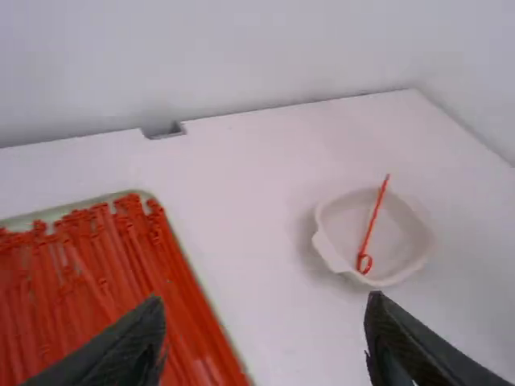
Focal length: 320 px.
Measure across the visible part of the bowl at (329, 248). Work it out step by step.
Real span ≈ 14.6 cm
Edges: (341, 196), (401, 280)
Span in pixels = sqrt((401 - 341)^2 + (280 - 196)^2) = 103 px
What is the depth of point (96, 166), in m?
0.417
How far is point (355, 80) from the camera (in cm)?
76.6
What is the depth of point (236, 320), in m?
0.343
